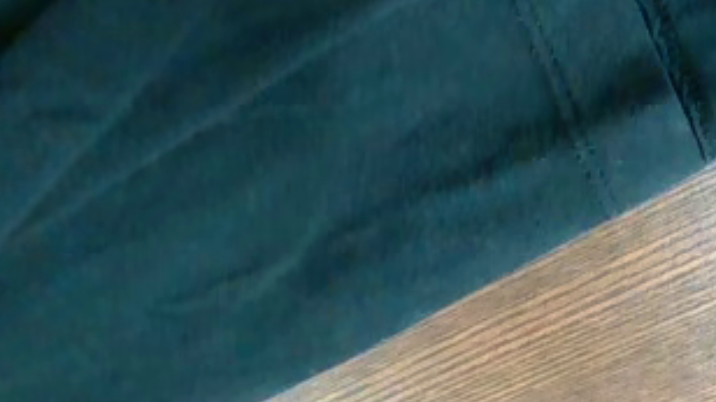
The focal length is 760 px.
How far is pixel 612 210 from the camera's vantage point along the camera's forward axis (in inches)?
7.44

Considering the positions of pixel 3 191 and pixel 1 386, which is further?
pixel 1 386

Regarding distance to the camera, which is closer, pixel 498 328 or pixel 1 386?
pixel 498 328

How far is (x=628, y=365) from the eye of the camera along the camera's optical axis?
20.4 centimetres

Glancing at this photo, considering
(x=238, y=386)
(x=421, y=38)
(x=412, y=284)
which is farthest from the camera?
(x=238, y=386)

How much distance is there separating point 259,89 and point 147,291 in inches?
2.89

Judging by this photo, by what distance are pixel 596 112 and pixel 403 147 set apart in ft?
0.160

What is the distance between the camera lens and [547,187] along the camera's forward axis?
0.190 m

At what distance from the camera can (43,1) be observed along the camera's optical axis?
0.201 m

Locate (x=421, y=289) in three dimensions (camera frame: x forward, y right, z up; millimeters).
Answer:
(208, 18, -25)

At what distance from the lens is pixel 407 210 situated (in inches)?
7.89

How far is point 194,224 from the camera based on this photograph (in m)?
0.215

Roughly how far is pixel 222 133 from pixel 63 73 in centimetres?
4.6

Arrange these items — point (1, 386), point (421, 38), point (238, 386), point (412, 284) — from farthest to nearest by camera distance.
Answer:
1. point (1, 386)
2. point (238, 386)
3. point (412, 284)
4. point (421, 38)

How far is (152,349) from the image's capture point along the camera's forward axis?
0.771 feet

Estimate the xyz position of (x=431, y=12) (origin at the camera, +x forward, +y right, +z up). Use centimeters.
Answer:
(18.1, 1.8, 4.5)

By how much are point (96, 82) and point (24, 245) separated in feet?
0.195

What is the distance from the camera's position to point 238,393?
23.4 cm

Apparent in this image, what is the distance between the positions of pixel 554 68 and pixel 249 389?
0.432ft

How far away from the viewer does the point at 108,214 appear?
0.221 m

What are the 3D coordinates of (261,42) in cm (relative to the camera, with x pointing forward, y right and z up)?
(19.3, -2.4, 4.0)

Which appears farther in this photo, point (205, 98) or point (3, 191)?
point (3, 191)

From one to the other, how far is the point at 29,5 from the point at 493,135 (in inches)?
4.95
